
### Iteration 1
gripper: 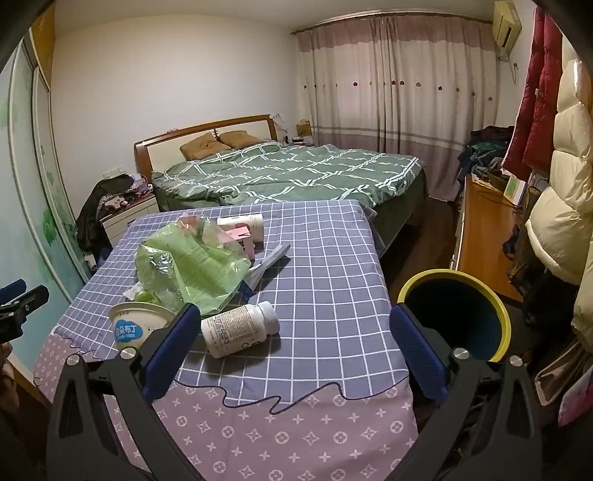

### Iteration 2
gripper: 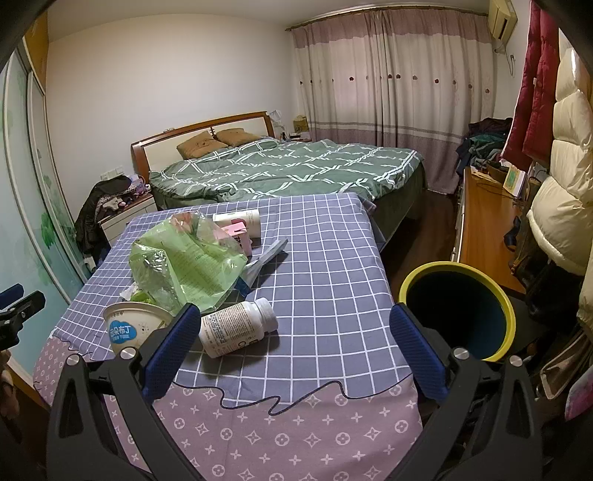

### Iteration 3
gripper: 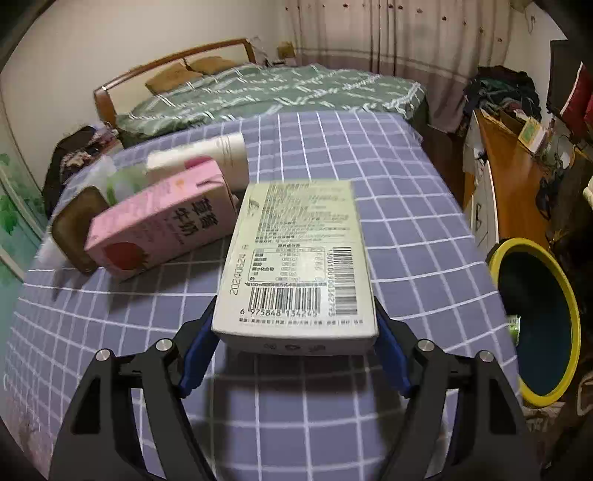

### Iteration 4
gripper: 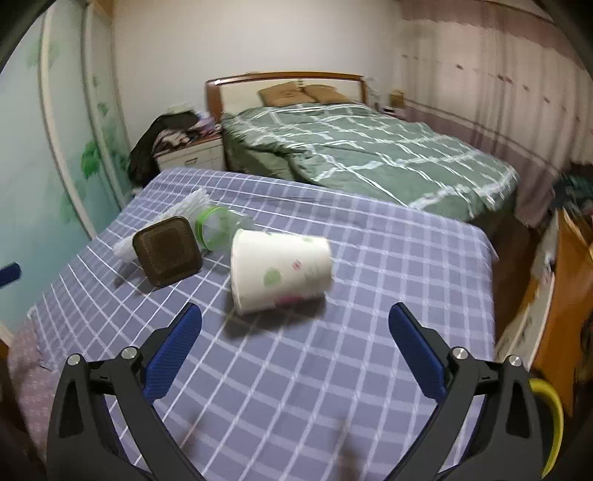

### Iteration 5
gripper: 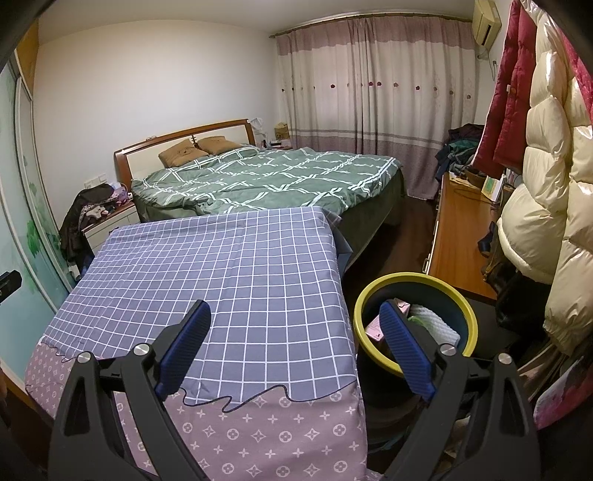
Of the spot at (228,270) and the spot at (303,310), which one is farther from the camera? the spot at (228,270)
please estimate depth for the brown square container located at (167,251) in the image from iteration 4 ~0.222 metres
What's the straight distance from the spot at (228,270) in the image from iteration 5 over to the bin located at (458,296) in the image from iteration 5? ~0.436 metres
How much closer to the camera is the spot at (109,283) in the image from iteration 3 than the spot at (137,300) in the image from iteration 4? 0.062 metres
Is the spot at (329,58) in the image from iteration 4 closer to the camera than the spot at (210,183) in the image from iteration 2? no
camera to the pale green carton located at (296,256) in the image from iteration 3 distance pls ~0.115 metres
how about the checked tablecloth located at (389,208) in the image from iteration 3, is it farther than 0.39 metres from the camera no
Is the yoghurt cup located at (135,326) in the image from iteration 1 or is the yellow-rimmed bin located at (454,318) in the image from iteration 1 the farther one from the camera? the yellow-rimmed bin
